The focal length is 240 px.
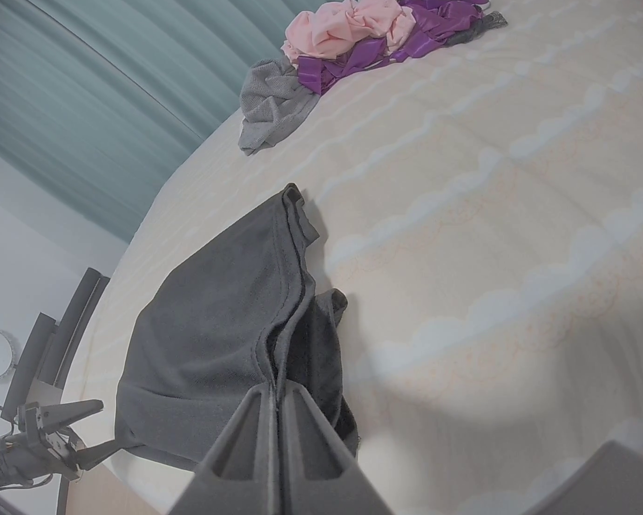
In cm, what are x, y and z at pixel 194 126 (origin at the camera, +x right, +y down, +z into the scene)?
(-82.6, -91.2, 137.4)

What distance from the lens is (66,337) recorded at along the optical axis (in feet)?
4.278

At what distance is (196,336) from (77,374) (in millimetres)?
751

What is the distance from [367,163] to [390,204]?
60 mm

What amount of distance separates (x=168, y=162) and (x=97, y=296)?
149.2cm

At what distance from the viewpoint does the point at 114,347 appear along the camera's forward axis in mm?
355

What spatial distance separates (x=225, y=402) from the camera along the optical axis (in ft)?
0.419

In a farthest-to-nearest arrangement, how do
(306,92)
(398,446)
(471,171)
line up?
(306,92) → (471,171) → (398,446)

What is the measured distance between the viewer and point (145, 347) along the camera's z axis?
222mm

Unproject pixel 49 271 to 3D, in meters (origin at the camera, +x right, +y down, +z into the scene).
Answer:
(-2.650, 0.125, 1.438)

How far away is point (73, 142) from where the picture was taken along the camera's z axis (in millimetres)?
1161

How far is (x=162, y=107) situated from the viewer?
122.5 cm

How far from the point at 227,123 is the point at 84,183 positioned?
5.552 ft

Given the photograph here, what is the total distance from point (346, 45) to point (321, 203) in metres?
0.314

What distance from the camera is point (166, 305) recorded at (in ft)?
0.791

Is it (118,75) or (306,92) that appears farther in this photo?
(118,75)

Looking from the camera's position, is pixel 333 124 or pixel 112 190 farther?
pixel 112 190

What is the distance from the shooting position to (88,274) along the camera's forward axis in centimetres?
164.7

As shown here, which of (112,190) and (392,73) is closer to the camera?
(392,73)

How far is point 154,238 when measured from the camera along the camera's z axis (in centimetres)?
58.6

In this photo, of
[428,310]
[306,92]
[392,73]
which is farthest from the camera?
[306,92]

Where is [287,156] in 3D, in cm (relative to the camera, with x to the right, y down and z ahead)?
(-4.3, -13.7, 31.2)

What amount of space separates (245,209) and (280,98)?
0.223 m
